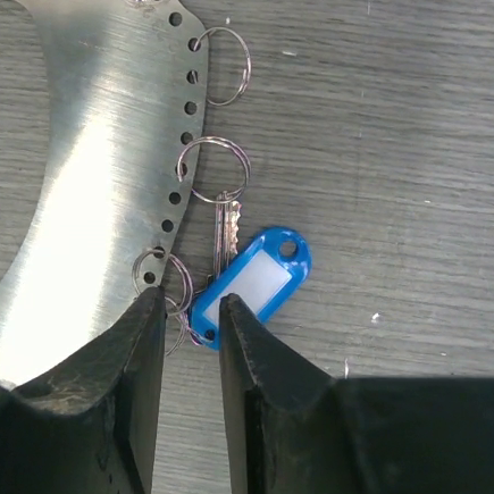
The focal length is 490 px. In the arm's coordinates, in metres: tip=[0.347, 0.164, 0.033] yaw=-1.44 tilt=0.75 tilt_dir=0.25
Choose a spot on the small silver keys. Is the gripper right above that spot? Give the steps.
Small silver keys: at (225, 222)
Spot straight below the gripper: (196, 289)
Gap right in the image: about 0.010 m
Gap up in the image: about 0.024 m
Image right, in the arm's axes = (cos(yaw), sin(yaw)) = (cos(-1.44), sin(-1.44)) = (0.130, -0.991)
Image up, in the arm's axes = (-sin(yaw), cos(yaw)) = (0.991, 0.130)
Move = gap right * image right + gap up * image up = 0.010 * (0.130, -0.991) + 0.024 * (0.991, 0.130) = (0.025, -0.007) m
New position = tip + move = (0.347, 0.164) + (0.025, -0.007) = (0.372, 0.157) m
Distance to move = sqrt(0.025^2 + (-0.007)^2) = 0.026 m
Lined up (within 0.02 m)? 0.026 >= 0.02, so no
